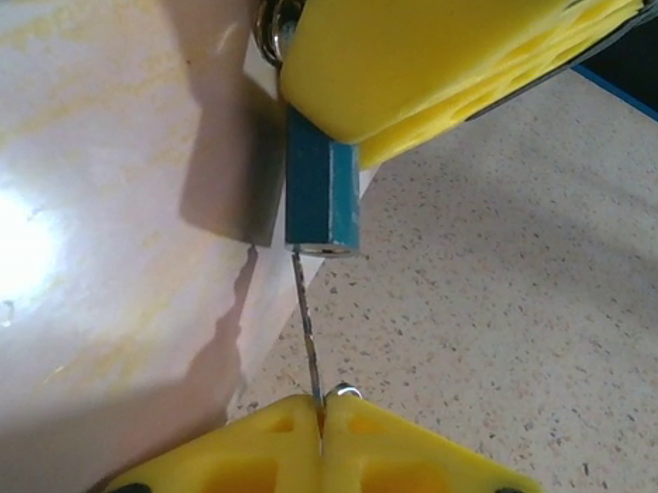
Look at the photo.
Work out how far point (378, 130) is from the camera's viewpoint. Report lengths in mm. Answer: 81 mm
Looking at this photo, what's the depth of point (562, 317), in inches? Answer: 11.8 in
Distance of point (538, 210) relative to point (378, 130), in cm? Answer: 31.4 cm
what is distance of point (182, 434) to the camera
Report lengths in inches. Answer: 3.2 in
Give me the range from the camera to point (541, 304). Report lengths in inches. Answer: 11.8 in
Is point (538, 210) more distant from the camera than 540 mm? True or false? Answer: False
